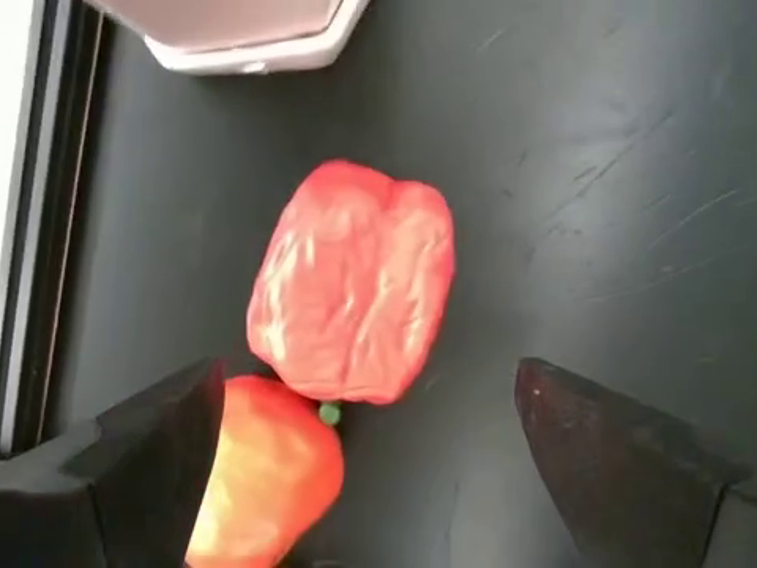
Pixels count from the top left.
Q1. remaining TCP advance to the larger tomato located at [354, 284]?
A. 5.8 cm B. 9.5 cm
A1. A. 5.8 cm

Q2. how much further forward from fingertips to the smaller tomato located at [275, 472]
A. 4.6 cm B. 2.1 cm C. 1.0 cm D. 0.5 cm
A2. A. 4.6 cm

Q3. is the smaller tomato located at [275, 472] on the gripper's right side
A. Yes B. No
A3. B. No

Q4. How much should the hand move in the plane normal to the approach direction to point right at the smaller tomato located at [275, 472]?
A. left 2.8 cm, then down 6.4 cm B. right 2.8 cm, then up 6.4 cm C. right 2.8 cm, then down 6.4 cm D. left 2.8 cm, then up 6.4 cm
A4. A. left 2.8 cm, then down 6.4 cm

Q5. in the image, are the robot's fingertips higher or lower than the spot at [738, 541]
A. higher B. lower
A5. A. higher

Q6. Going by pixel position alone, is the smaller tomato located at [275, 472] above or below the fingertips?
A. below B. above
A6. A. below

